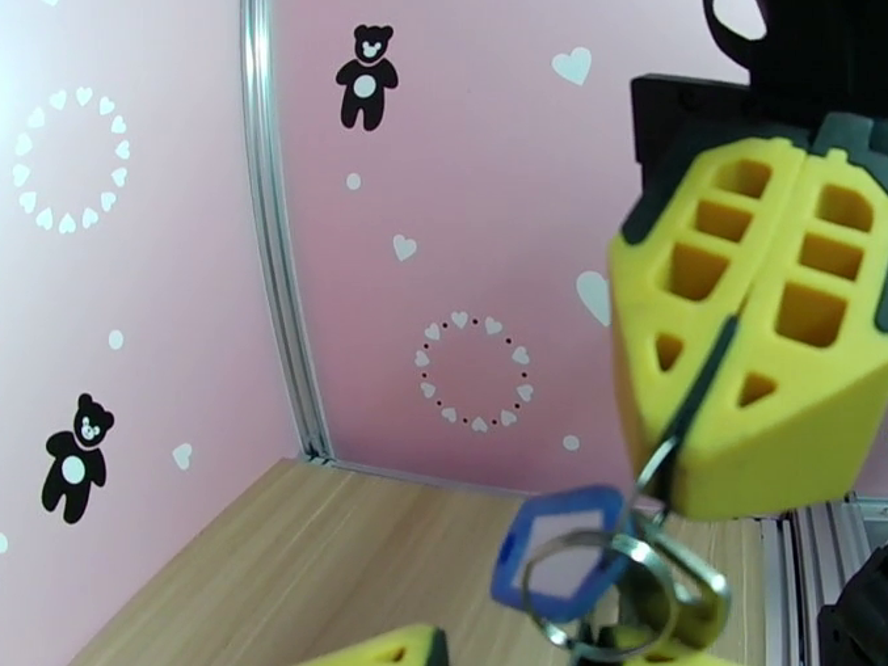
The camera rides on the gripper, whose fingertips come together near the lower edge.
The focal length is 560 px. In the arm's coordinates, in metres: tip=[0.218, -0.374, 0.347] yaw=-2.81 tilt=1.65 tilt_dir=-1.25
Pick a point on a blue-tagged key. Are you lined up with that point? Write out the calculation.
Blue-tagged key: pixel (567, 581)
Going straight down, the gripper lands at: (533, 648)
Gap right in the image: about 0.007 m
Gap up in the image: about -0.005 m (as if seen from straight overhead; perspective puts the point's pixel above the landing spot)
Image right, in the arm's axes = (cos(yaw), sin(yaw)) = (cos(-2.81), sin(-2.81)) = (-0.946, -0.326)
Image up, in the arm's axes = (-sin(yaw), cos(yaw)) = (0.326, -0.946)
Move = gap right * image right + gap up * image up = 0.007 * (-0.946, -0.326) + (-0.005) * (0.326, -0.946) = (-0.008, 0.002) m
Target = tip + move = (0.218, -0.374) + (-0.008, 0.002) = (0.210, -0.372) m
Length of the move = sqrt((-0.008)^2 + 0.002^2) = 0.008 m
Lined up (within 0.02 m)? 0.008 < 0.02, so yes
